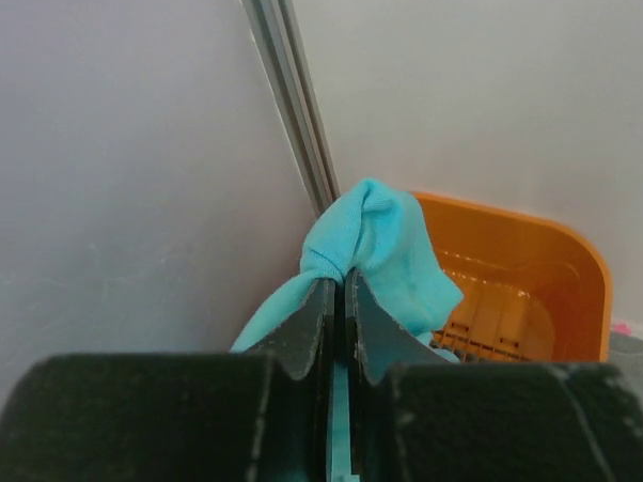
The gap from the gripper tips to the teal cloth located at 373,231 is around 20 mm.
